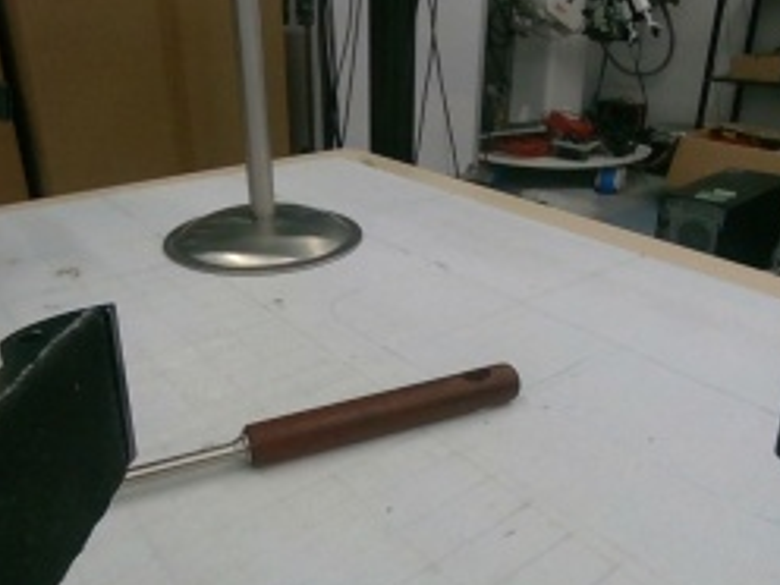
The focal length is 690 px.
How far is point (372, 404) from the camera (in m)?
0.284
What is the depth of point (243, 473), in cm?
26.7
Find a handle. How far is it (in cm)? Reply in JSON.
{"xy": [290, 435], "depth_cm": 26.9}
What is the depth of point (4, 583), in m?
0.064
